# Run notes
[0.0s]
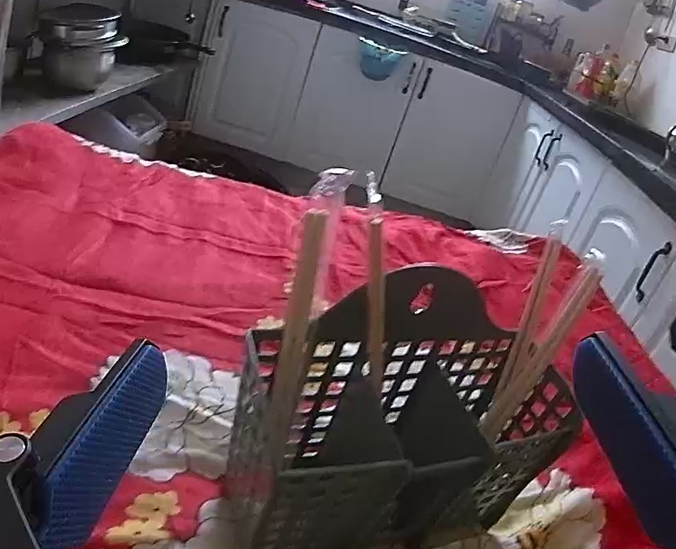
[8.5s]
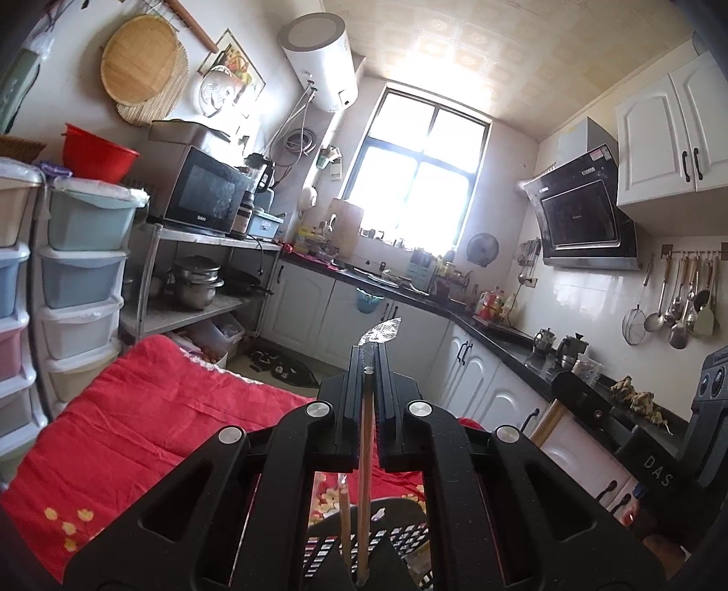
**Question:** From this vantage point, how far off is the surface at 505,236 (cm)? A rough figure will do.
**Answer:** 230

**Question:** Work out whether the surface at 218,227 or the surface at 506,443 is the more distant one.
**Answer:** surface at 218,227

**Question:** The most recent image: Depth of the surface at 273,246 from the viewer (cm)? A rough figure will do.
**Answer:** 169

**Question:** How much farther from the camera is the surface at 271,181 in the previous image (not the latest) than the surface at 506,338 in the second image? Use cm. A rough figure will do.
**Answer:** 64

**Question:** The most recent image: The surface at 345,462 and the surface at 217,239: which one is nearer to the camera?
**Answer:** surface at 345,462

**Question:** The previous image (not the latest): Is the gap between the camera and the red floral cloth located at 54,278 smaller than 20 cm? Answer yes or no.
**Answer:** No.

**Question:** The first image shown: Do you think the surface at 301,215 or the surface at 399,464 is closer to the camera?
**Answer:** surface at 399,464

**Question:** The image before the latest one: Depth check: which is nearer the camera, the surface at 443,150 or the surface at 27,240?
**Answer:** surface at 27,240

